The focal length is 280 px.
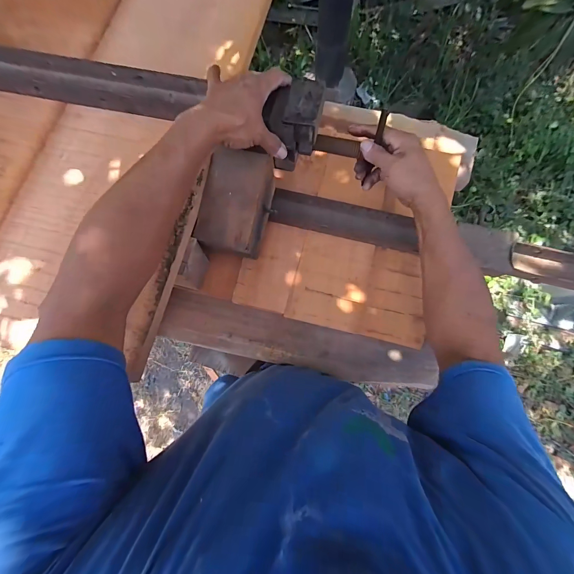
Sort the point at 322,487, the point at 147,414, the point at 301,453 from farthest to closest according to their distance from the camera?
1. the point at 147,414
2. the point at 301,453
3. the point at 322,487

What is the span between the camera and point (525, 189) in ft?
4.636

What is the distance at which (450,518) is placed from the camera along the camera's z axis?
19.3cm

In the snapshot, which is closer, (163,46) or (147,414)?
(163,46)

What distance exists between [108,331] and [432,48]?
2.248 metres

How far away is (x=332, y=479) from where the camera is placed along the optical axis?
208 millimetres

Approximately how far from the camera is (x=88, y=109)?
42.1 cm

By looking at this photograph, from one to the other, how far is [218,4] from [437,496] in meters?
0.713

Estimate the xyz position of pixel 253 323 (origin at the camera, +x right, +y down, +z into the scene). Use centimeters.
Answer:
(-6.4, 6.9, 52.3)

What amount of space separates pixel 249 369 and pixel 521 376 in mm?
1452

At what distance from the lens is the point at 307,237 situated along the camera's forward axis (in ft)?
1.667

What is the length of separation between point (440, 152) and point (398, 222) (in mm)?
198

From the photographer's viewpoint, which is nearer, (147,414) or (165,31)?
(165,31)

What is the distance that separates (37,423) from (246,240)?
0.907ft

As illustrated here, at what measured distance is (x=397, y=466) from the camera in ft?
0.717

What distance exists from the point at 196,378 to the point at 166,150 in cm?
140.4

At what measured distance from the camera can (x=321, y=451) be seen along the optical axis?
23.6 centimetres

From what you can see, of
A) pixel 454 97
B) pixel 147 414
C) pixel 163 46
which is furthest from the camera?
pixel 147 414

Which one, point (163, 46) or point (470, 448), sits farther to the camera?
point (163, 46)

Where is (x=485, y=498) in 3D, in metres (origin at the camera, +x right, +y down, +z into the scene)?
(0.142, 0.151, 0.199)

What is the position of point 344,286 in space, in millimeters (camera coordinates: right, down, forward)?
(102, -1, 494)

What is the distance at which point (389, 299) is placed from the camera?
0.495 metres

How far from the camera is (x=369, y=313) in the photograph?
490 mm
